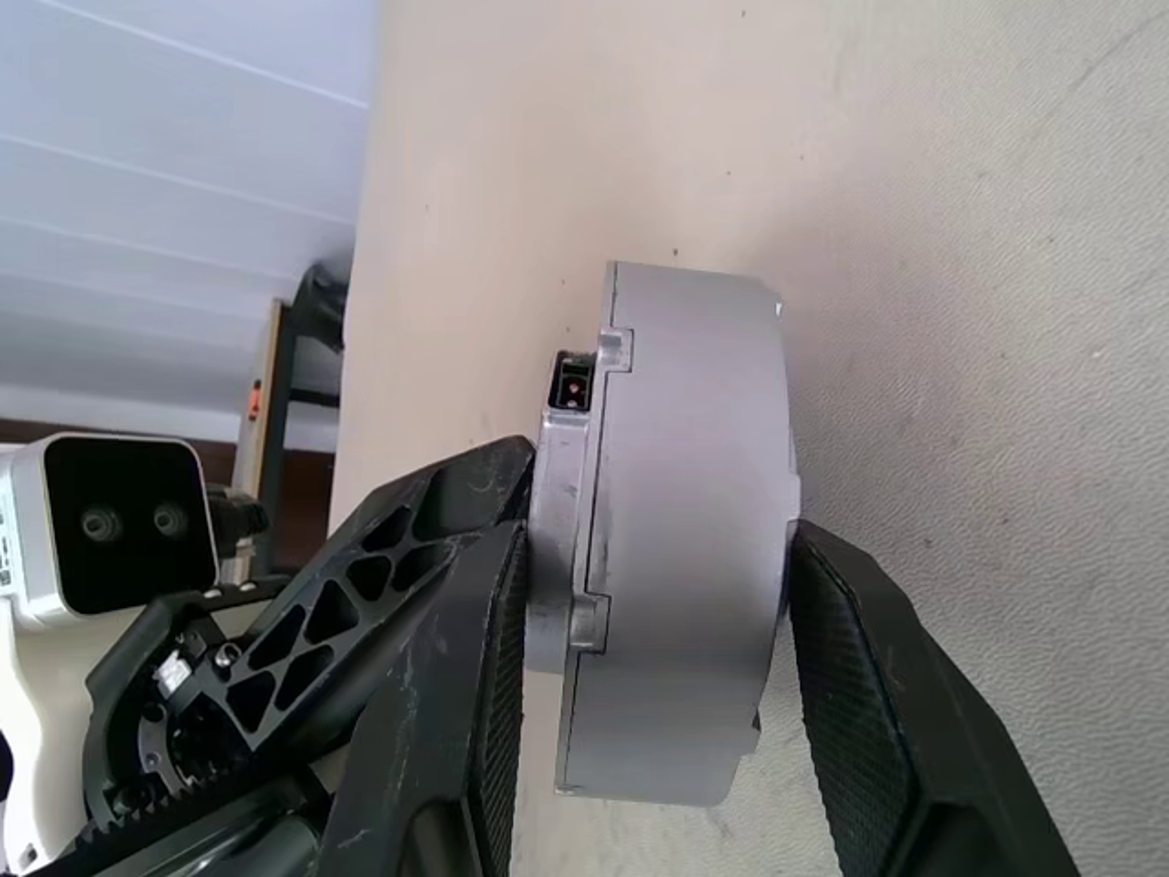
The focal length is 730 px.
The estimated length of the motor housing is 3 inches.
